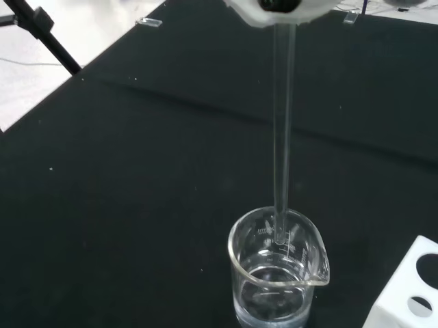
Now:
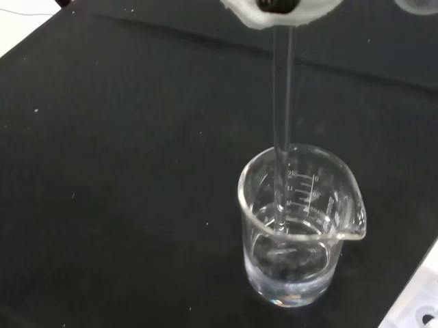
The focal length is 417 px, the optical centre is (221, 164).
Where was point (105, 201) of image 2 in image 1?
[113, 250]
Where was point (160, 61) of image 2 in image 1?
[160, 124]
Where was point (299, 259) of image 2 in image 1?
[277, 301]
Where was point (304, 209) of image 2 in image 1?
[283, 258]
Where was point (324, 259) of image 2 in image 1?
[300, 300]
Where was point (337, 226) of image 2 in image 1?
[310, 273]
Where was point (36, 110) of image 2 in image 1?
[51, 168]
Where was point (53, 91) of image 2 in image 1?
[66, 150]
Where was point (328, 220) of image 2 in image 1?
[303, 267]
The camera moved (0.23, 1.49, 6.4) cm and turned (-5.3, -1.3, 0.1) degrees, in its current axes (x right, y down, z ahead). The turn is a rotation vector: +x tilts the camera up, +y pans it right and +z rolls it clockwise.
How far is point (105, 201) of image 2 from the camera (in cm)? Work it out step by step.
Match in image 1: (113, 250)
Lens distortion: small
Without the rotation = (113, 250) rotated by (5.3, 1.3, -0.1) degrees = (125, 210)
Parallax in x = 125 - 105 = 20 px
Pixels from centre = 125 - 221 = -96 px
Depth = (focal length × move right - pixels from centre × move ahead) / parallax = (417 × 0.23 - (-96) × 6.4) / 20 = (95.91 - (-614.4)) / 20 = 710.31 / 20 = 35.5 cm
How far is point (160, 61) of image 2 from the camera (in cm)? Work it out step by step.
Match in image 1: (160, 124)
Lens distortion: small
Without the rotation = (160, 124) rotated by (5.3, 1.3, -0.1) degrees = (169, 85)
Parallax in y = 85 - 61 = 24 px
Pixels from centre = 85 - 164 = -79 px
Depth = (focal length × move down - pixels from centre × move ahead) / parallax = (417 × 1.49 - (-79) × 6.4) / 24 = (621.33 - (-505.6)) / 24 = 1126.93 / 24 = 47.0 cm
